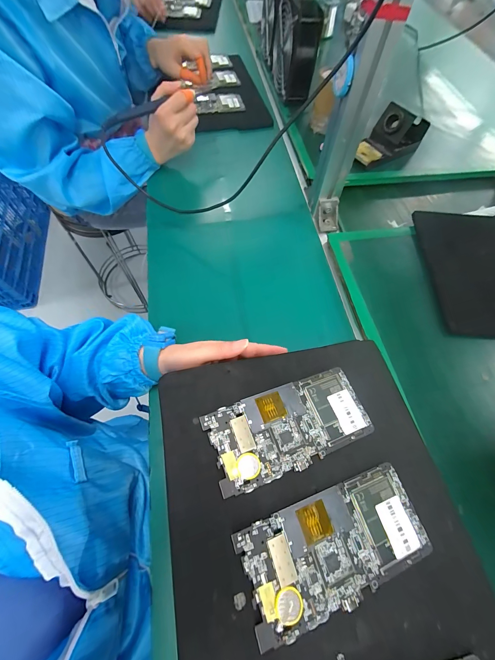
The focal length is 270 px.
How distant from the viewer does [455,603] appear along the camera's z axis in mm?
203

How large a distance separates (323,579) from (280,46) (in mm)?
881

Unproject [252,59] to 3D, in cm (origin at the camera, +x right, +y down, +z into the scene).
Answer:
(1.8, -79.0, 81.1)

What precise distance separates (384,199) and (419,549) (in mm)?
579

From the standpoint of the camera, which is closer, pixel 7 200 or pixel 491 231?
pixel 491 231

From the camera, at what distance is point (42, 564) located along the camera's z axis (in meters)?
0.177

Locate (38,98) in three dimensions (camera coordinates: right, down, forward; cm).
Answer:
(-32.7, -36.2, 44.3)

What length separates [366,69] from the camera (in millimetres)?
321

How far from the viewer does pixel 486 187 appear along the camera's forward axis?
0.562 metres

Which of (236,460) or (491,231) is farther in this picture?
(491,231)

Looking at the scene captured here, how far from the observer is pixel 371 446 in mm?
254

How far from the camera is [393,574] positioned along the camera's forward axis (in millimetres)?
204

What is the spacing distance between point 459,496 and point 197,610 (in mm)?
302

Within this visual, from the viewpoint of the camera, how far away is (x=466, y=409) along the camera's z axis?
344 mm

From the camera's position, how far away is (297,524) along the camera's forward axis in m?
0.210

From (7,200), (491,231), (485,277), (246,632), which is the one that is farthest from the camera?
(7,200)

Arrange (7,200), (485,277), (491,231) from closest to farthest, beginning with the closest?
(485,277) < (491,231) < (7,200)

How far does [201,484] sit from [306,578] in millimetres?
105

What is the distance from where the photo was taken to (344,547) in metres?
0.209

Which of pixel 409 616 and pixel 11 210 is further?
pixel 11 210

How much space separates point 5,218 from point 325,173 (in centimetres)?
139.4

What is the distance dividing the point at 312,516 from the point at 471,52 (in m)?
1.411

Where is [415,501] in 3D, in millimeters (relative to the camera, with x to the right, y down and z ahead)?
(152, 156, 234)
